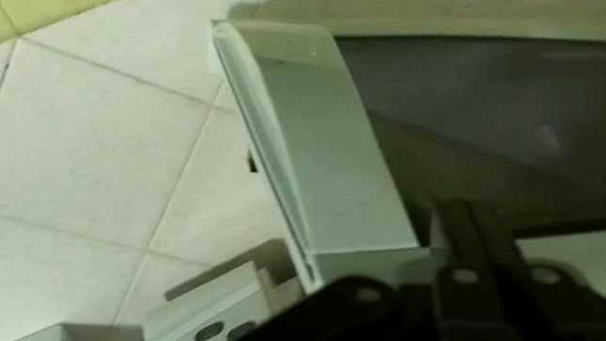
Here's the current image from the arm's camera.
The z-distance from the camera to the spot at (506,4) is 42.7 cm.
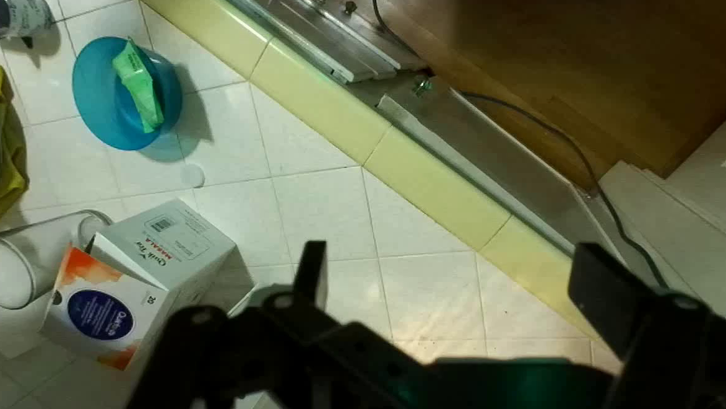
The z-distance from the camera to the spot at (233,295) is 58.7 cm.
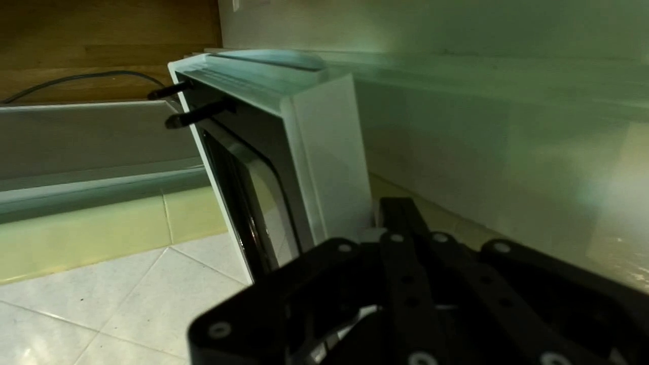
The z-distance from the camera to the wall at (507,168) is 24.1 cm.
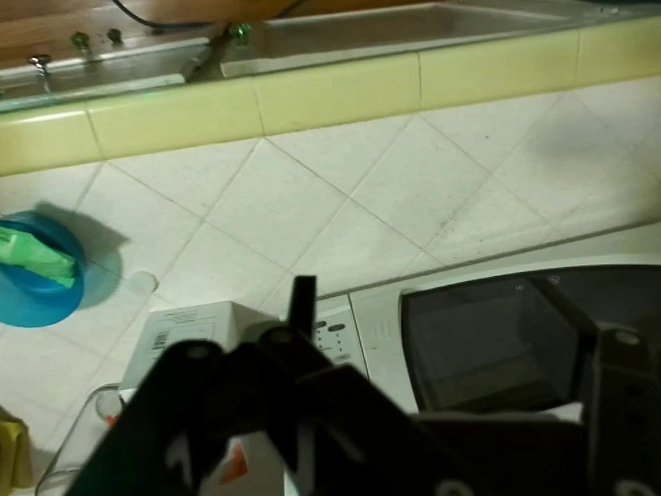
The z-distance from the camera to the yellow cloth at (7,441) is 59.8 cm.
